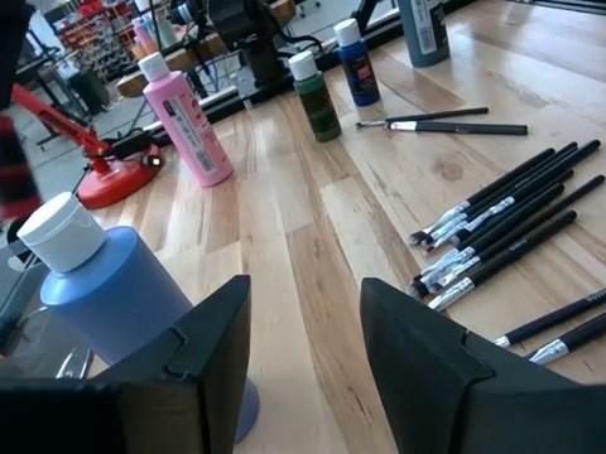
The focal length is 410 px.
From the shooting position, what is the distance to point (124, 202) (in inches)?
23.21

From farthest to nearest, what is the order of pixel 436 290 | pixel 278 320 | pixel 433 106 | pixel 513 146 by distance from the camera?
pixel 433 106 → pixel 513 146 → pixel 278 320 → pixel 436 290

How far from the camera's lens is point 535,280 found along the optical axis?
0.248 meters

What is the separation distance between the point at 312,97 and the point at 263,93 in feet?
0.843

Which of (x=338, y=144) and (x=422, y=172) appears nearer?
(x=422, y=172)

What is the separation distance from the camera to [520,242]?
0.265 m

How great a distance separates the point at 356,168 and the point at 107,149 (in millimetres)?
421

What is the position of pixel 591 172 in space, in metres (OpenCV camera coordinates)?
(0.202, -0.039, 0.299)

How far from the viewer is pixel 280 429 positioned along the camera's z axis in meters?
0.231

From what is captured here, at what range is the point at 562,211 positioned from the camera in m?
0.281

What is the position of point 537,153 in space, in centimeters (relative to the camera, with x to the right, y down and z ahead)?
(18.5, -5.9, 33.6)

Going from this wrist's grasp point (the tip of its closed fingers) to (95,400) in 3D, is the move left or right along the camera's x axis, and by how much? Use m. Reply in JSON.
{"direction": "left", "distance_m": 0.020}

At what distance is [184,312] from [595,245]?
0.240m

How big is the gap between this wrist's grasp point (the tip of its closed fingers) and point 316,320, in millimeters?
180

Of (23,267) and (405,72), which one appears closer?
(23,267)

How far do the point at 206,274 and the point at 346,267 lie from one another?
0.138 m

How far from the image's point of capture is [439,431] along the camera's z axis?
0.227 feet

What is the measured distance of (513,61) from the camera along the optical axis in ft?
1.553

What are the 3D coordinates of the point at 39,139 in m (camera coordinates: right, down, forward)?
(-3.736, -1.248, 5.535)

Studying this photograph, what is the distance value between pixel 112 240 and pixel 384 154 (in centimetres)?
30.7

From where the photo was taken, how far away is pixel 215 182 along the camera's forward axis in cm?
51.1

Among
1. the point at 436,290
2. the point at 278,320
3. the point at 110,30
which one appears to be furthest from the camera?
the point at 110,30

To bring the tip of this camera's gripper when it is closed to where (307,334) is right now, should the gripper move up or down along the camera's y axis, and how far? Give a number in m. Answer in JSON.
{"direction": "down", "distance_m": 0.053}

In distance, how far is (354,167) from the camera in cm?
42.3

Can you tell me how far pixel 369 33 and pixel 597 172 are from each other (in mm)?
500

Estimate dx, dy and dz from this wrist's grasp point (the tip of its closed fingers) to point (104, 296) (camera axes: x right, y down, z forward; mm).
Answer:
(-83, 8, 50)

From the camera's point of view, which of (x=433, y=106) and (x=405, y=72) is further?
(x=405, y=72)
